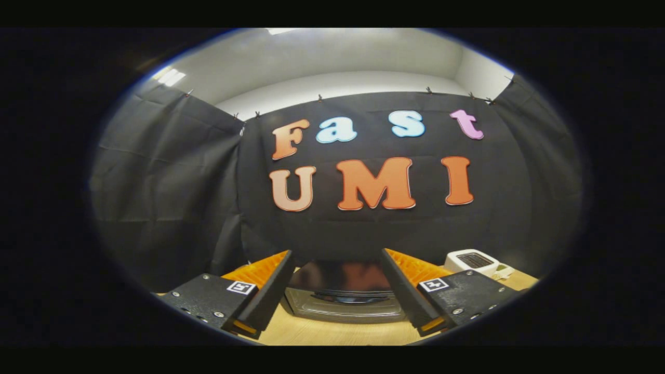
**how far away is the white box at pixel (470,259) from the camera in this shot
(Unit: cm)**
Approx. 37 centimetres

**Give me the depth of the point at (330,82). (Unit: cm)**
Approx. 146 centimetres

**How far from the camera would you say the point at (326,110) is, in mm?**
Approx. 844 millimetres

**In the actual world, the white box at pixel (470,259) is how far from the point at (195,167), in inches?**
Approx. 53 inches

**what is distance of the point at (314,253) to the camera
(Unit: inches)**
Approx. 31 inches

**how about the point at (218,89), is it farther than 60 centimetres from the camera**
Yes

